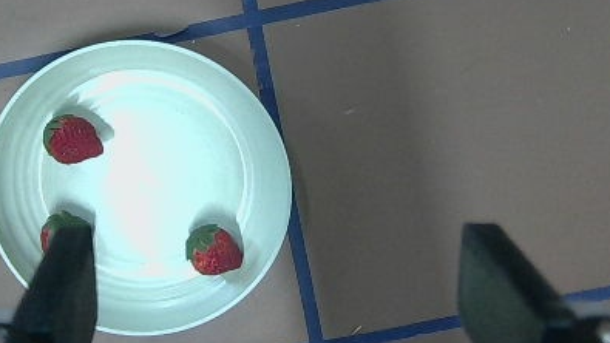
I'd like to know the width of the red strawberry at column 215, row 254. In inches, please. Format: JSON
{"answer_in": 1.2}
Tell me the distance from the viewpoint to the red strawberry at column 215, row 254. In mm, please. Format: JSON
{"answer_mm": 461}
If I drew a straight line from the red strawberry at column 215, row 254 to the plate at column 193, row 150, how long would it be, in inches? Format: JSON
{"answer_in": 2.7}
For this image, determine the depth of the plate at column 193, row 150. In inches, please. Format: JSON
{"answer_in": 18.6}
